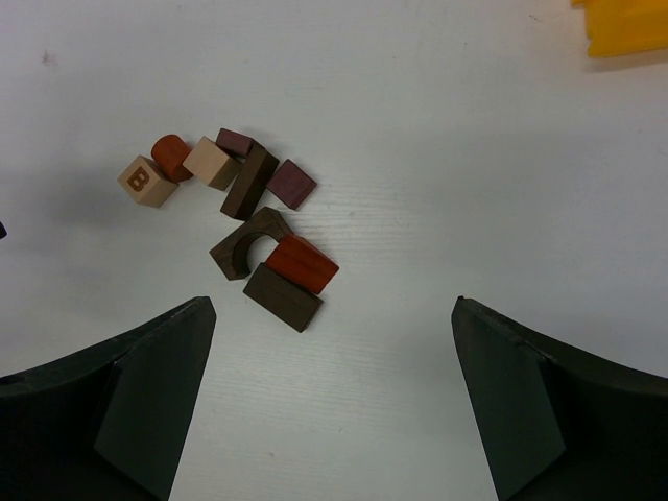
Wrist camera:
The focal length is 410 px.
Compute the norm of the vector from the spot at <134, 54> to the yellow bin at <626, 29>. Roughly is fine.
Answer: 39 cm
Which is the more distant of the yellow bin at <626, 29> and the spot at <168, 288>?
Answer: the spot at <168, 288>
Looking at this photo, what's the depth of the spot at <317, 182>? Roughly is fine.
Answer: 34 cm
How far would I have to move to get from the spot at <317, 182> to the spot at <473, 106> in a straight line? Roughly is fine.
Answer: 13 cm
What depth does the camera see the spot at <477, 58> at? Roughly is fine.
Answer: 32 cm
